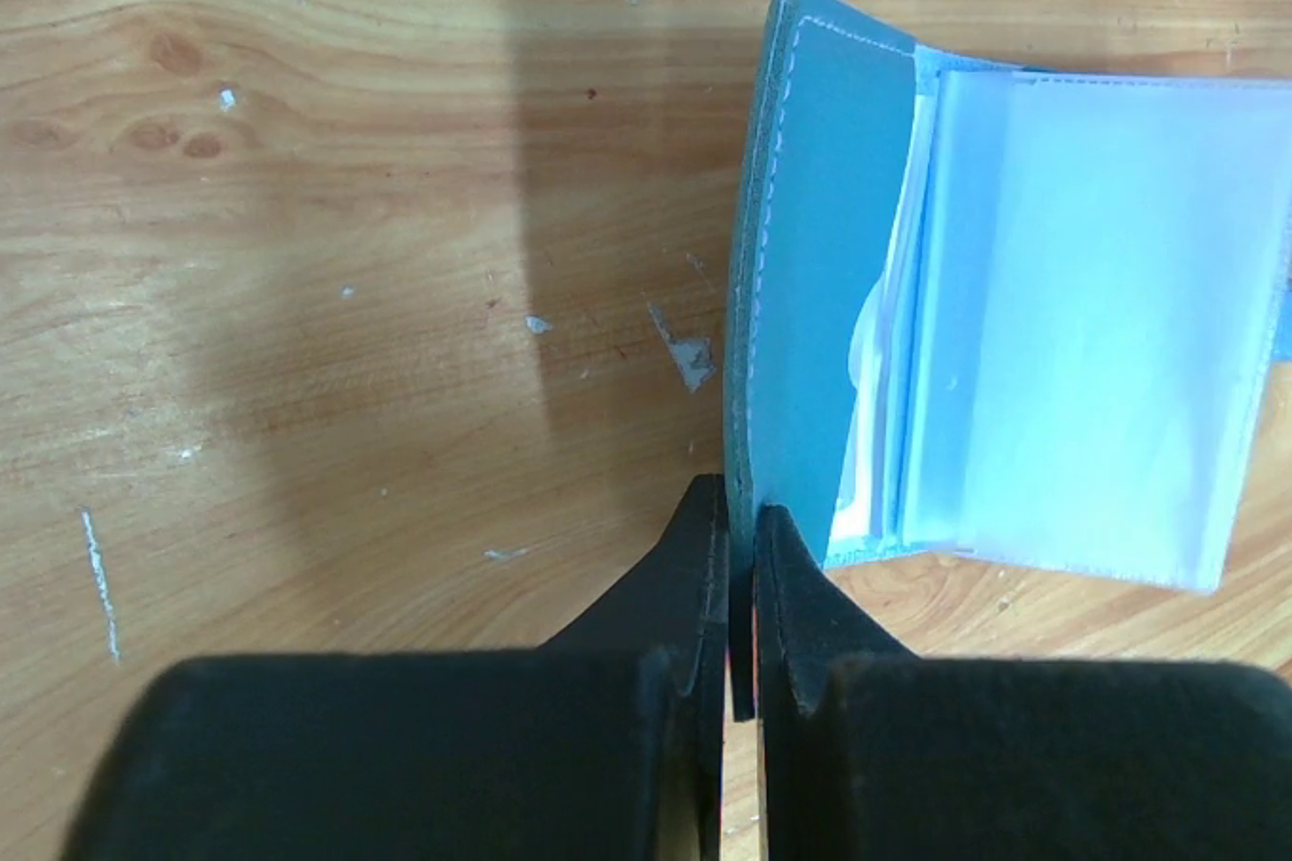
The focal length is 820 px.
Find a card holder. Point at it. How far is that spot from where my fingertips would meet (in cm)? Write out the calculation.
Where the fingertips would meet: at (749, 516), depth: about 14.9 cm
Card holder: at (1019, 306), depth: about 16.9 cm
Ahead = object depth - fingertip depth = 16.9 - 14.9 = 2.0 cm
Right of the fingertips: about 5.6 cm
Down from the fingertips: about -4.1 cm
Straight-line distance = sqrt(ahead^2 + right^2 + down^2) = sqrt(2.0^2 + 5.6^2 + (-4.1)^2) = 7.2 cm
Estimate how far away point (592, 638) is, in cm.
8.4
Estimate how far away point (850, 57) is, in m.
0.122
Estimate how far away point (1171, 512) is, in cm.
18.1
